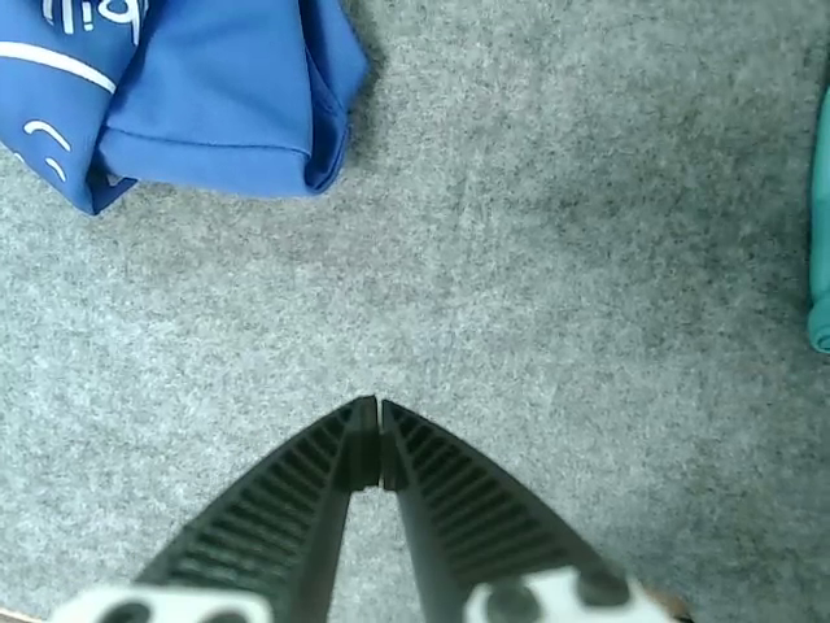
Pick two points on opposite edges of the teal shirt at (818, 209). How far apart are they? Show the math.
True size ≈ 8.6 cm
Opposite edges: (818, 118), (818, 351)
Size in pixels = 351 − 118 = 233 px
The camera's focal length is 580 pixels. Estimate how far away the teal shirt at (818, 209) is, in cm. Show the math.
Distance = focal length × true size / size in pixels = 580 × 8.6 / 233 = 21.4 cm
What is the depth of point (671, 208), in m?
0.228
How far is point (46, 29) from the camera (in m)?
0.187
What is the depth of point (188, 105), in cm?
19.5
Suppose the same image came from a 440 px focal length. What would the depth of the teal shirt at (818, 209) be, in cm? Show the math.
Distance = focal length × true size / size in pixels = 440 × 8.6 / 233 = 16.2 cm
